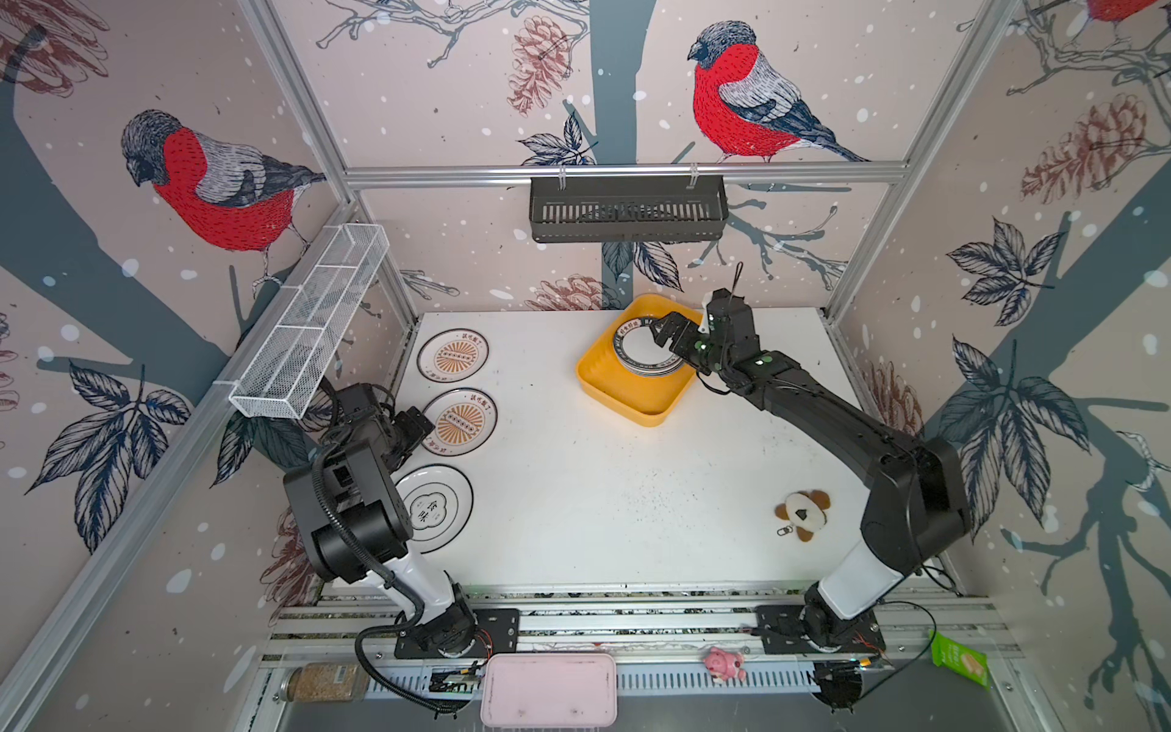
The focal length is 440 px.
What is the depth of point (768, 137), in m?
0.915
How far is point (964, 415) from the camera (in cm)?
81.1
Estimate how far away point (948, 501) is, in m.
0.467
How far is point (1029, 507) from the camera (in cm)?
68.6
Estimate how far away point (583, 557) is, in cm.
82.6
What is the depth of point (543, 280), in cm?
119.7
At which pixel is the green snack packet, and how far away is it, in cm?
(974, 665), 70.3 cm
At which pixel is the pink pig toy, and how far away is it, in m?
(723, 666), 0.690 m
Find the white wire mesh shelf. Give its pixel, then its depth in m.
(311, 312), 0.808 m
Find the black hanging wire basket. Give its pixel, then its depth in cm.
(561, 210), 95.1 cm
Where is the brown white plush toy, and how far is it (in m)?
(805, 511), 0.844 m
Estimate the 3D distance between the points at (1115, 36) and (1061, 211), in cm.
21.2
